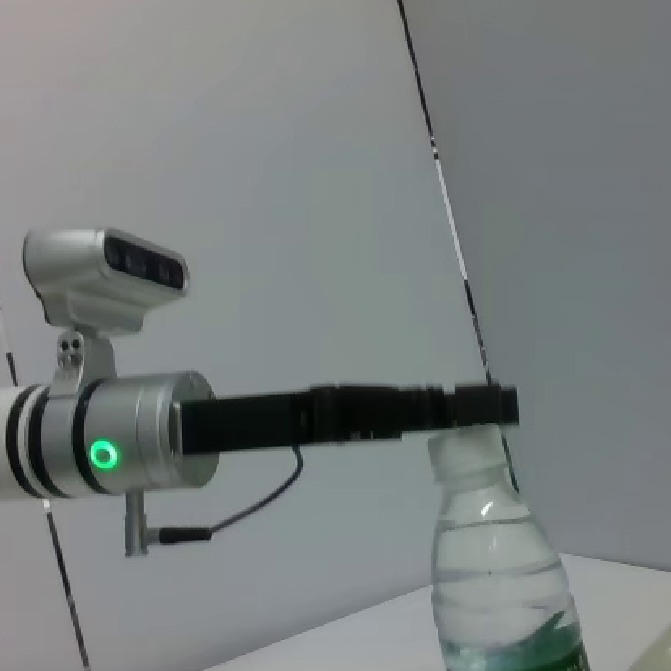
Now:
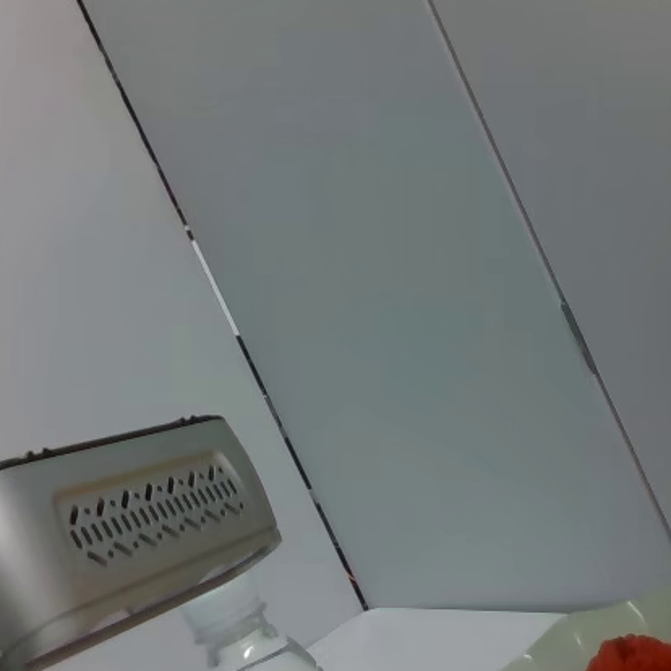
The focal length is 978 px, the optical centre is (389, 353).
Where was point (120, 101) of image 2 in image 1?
[391, 0]
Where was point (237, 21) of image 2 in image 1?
out of view
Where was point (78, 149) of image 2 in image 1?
[344, 41]
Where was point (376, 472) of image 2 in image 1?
[577, 412]
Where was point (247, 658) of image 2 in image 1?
[484, 515]
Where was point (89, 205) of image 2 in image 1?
[344, 97]
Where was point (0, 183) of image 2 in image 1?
[267, 61]
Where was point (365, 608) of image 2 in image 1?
hidden
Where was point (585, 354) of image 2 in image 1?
out of view
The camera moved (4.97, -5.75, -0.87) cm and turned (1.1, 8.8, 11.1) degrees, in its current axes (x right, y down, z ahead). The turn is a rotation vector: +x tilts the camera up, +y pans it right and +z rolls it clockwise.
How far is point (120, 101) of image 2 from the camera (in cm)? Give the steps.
Same point in image 1: (391, 0)
Lens distortion: small
Without the rotation = (391, 0) rotated by (-1.1, -8.8, -11.1) degrees = (174, 36)
Shift in y = 36 - 101 = -65 px
Pixels from centre = 36 - 353 = -317 px
Depth = (focal length · move down - pixels from centre · move ahead) / shift = (978 · (-5.75) - (-317) · (-0.87)) / (-65) = (-5623.5 - 275.79) / (-65) = -5899.29 / (-65) = 90.8 cm
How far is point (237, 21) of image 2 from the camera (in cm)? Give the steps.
Same point in image 1: out of view, so can't triangulate
Estimated depth ≈ 74.9 cm
